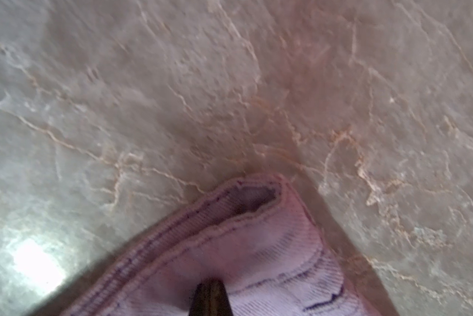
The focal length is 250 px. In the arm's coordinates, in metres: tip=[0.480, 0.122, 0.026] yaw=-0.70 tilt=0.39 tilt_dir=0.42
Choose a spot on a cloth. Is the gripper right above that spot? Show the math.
Cloth: pixel (246, 238)
Where the gripper would land: (206, 277)
Error right in the image ≈ 0.014 m
Error up in the image ≈ 0.019 m
Image right, in the arm's axes = (cos(yaw), sin(yaw)) = (cos(-0.70), sin(-0.70)) = (0.765, -0.644)
Image up, in the arm's axes = (-sin(yaw), cos(yaw)) = (0.644, 0.765)
Move = error right · image right + error up · image up = 0.014 · (0.765, -0.644) + 0.019 · (0.644, 0.765) = (0.023, 0.006) m
New position = tip + move = (0.480, 0.122) + (0.023, 0.006) = (0.503, 0.128) m
Distance to move = √(0.023² + 0.006²) = 0.024 m
Lined up (within 0.02 m)? 0.024 ≥ 0.02, so no
